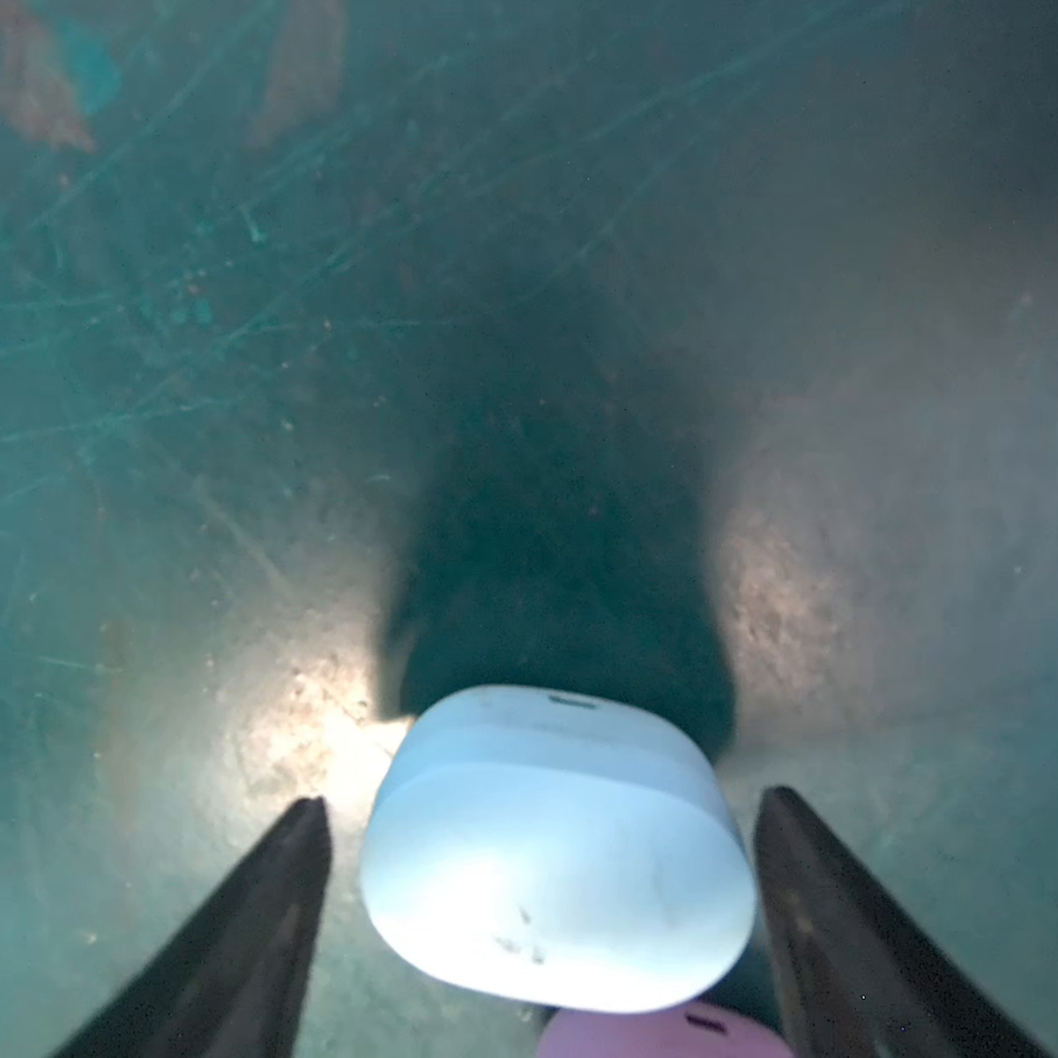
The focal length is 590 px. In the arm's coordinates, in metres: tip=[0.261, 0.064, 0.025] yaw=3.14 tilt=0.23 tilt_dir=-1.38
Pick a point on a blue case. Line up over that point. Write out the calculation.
Blue case: at (553, 870)
Spot straight below the gripper: (552, 837)
Offset right in the image: about 0.000 m
Offset up in the image: about 0.005 m (as if seen from straight overhead; perspective puts the point's pixel below the landing spot)
Image right, in the arm's axes = (cos(yaw), sin(yaw)) = (cos(3.14), sin(3.14)) = (-1.000, 0.002)
Image up, in the arm's axes = (-sin(yaw), cos(yaw)) = (-0.002, -1.000)
Move = offset right * image right + offset up * image up = 0.000 * (-1.000, 0.002) + 0.005 * (-0.002, -1.000) = (0.000, -0.005) m
New position = tip + move = (0.261, 0.064) + (0.000, -0.005) = (0.261, 0.059) m
Distance to move = sqrt(0.000^2 + (-0.005)^2) = 0.005 m
Already lined up (within 0.02 m)? 0.005 < 0.02, so yes
